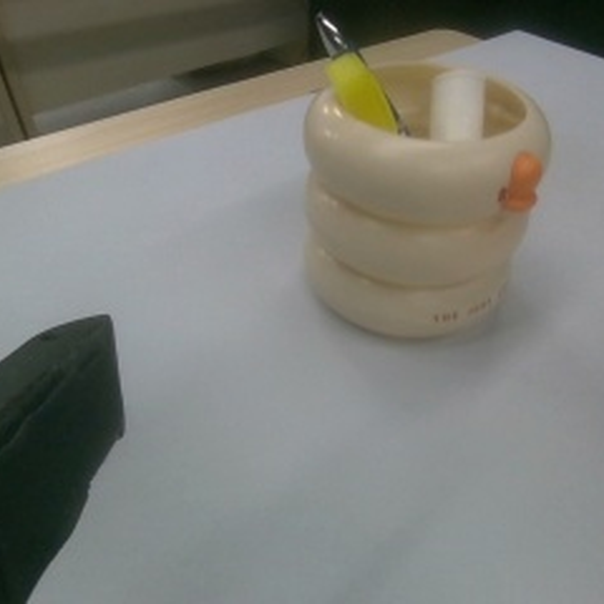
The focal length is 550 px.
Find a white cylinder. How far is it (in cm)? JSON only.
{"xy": [459, 104], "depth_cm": 24.0}
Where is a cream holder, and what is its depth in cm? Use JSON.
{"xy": [426, 200], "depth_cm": 20.0}
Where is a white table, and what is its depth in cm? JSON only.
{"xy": [159, 265], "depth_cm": 29.6}
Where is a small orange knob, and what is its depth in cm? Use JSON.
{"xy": [522, 179], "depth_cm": 19.9}
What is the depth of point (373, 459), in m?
0.21
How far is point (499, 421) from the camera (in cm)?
22.7
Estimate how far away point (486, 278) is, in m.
0.24
